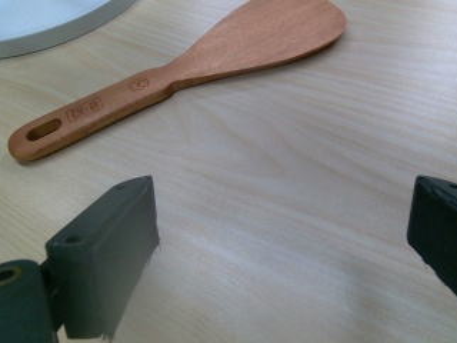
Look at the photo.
**Question:** Can you estimate how long the brown handle is? Roughly is fine. Don't use digits.
**Answer:** nine centimetres

